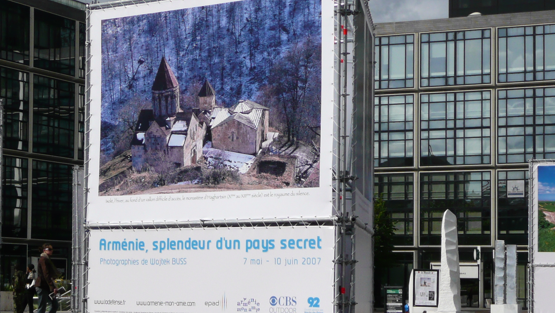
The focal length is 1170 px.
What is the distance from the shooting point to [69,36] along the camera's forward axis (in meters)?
78.9

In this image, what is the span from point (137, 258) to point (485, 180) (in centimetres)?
6510

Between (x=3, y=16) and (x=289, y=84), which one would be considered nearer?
(x=289, y=84)

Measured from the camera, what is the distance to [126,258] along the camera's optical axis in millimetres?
17347

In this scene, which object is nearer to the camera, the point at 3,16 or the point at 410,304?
the point at 410,304

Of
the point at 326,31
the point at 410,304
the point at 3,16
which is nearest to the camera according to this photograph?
the point at 326,31

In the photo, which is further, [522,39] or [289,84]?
[522,39]

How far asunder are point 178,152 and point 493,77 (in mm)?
65745

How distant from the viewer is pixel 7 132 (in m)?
74.2

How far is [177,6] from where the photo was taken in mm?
17375

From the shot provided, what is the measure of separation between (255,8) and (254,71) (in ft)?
3.05

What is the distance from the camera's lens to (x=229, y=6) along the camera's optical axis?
55.7ft

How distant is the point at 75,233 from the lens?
3188cm

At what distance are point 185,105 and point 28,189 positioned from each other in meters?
59.9

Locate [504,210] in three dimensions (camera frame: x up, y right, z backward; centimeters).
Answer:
(-364, 1528, -7991)

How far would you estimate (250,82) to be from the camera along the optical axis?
653 inches

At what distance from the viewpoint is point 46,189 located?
76458 mm

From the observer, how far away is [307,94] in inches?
638

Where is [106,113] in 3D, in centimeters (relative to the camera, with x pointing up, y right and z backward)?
(65, -260, -1778)

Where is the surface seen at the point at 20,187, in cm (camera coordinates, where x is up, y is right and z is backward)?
(-194, -1651, -7439)

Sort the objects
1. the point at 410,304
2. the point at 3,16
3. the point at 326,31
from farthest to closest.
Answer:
the point at 3,16 > the point at 410,304 > the point at 326,31

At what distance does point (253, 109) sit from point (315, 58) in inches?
44.7

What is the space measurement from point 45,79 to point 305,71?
6254 centimetres
